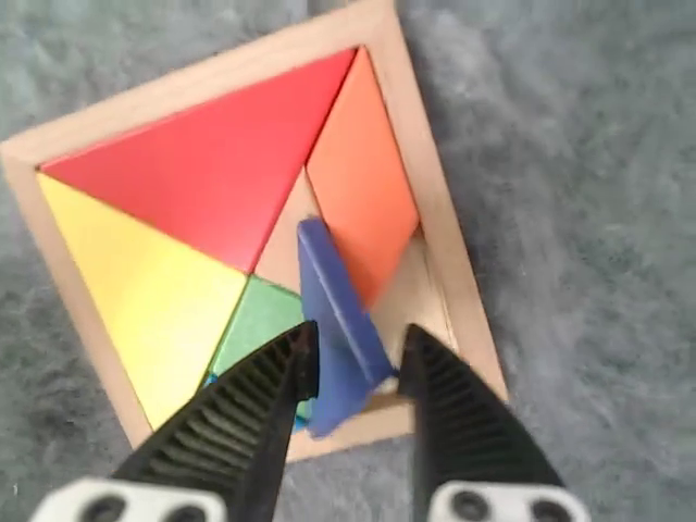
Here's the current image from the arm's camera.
camera to the surface at column 634, row 158 distance pls
Tell me briefly.
Roughly 13.6 cm from the viewpoint.

what depth is the surface at column 299, row 282 at
Tell me briefly.
About 14.5 cm.

Quick sanity check: the surface at column 177, row 355 more than 20 cm out from the camera?
nope

What is the distance between the camera and the surface at column 592, row 54? Tell me briefly.
About 13.0 cm.

The surface at column 634, row 158 and the surface at column 248, row 146: distance? Tell me briefly.
Approximately 10.6 cm.

